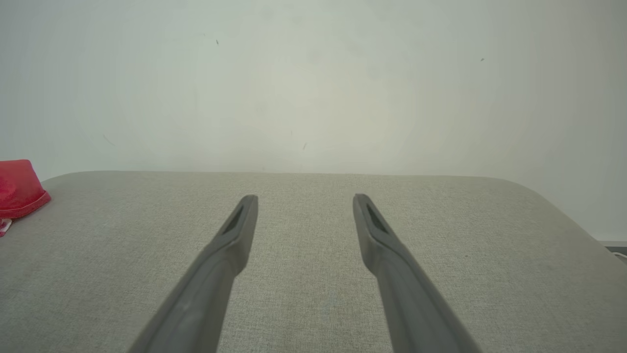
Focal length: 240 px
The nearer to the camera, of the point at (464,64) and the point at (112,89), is the point at (464,64).
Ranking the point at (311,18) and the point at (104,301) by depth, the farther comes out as the point at (311,18).
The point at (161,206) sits 0.37 meters from the camera.
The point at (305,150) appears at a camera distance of 0.62 meters.
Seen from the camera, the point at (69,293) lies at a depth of 0.24 meters.
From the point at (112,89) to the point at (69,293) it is 0.55 meters.
